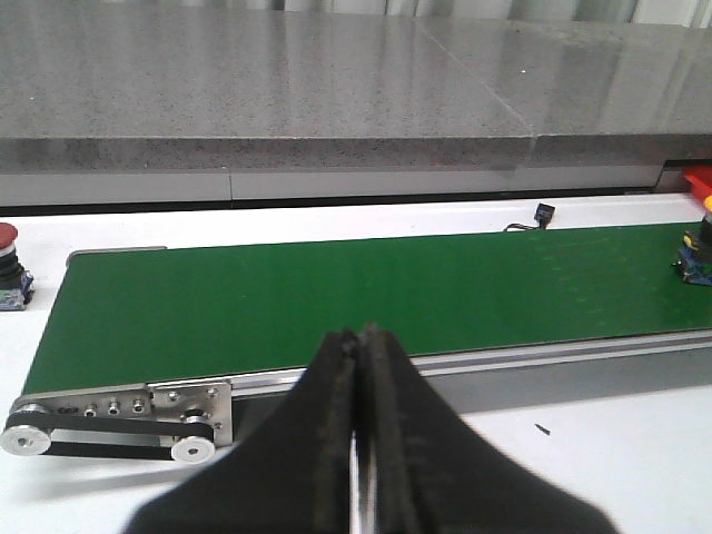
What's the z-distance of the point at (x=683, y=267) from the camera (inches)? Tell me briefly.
Its depth is about 20.2in.
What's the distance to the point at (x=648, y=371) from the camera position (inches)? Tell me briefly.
The depth is 20.0in.
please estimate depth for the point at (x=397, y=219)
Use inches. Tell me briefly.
It's about 26.9in away.
